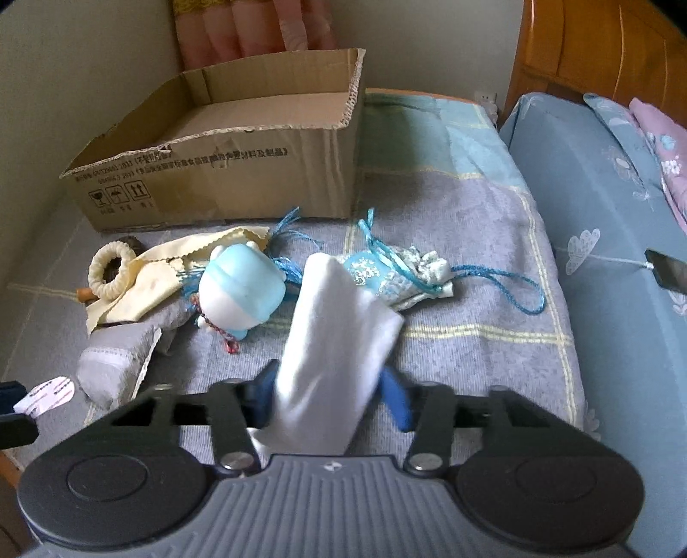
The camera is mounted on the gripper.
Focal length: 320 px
Q: So how far away from us is point <430, 376> in this picture?
A: 16.0cm
Q: How far are point <302, 316> and point <282, 47> from each other?
A: 71.8cm
Q: depth of point <302, 316>
A: 12.8cm
Q: Pick the nearer of point <470, 177> and point <282, 47>.
A: point <470, 177>
Q: camera to point <545, 294> distance pls
A: 18.8cm
